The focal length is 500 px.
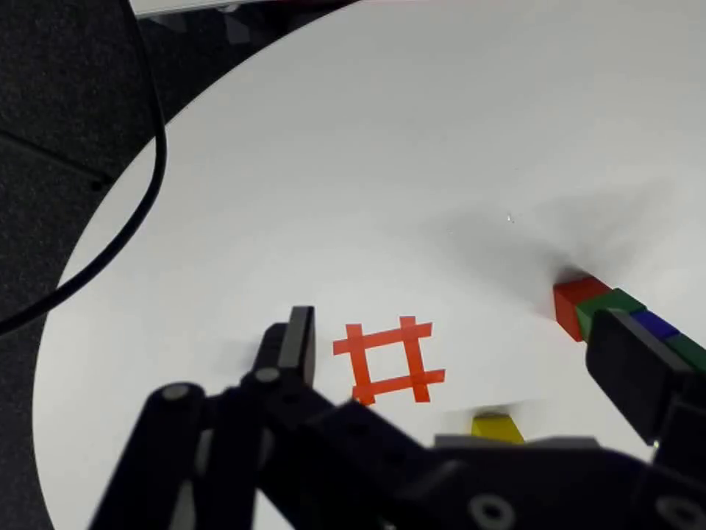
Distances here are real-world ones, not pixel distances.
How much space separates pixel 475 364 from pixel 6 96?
1.192 metres

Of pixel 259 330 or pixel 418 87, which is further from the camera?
pixel 259 330

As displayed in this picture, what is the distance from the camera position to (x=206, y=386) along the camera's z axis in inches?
23.57

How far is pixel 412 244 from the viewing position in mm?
556

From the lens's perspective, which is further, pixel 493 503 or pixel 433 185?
pixel 433 185

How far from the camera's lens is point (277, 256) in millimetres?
549

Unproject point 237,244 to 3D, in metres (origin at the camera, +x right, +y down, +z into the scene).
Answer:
(-0.124, -0.022, 0.540)

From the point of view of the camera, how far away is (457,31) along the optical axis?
483mm

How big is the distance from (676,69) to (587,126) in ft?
0.328

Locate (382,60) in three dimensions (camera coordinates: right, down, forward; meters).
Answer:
(0.028, -0.198, 0.487)

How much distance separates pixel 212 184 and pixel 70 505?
47.0 centimetres

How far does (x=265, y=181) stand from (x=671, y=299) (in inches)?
19.68

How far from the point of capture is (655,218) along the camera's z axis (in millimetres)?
568

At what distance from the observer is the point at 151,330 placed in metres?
0.569

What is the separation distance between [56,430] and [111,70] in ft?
2.824

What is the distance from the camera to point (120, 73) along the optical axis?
1149 millimetres

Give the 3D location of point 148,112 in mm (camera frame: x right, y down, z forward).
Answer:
(-483, -360, 1184)

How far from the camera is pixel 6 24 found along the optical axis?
1096mm

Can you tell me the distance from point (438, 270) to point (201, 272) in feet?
0.862

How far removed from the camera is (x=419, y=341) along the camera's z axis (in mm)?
600

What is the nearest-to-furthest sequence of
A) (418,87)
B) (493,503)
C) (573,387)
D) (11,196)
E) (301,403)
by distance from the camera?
(493,503), (301,403), (418,87), (573,387), (11,196)

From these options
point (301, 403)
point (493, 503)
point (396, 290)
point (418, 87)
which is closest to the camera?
point (493, 503)

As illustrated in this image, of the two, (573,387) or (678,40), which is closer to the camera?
(678,40)
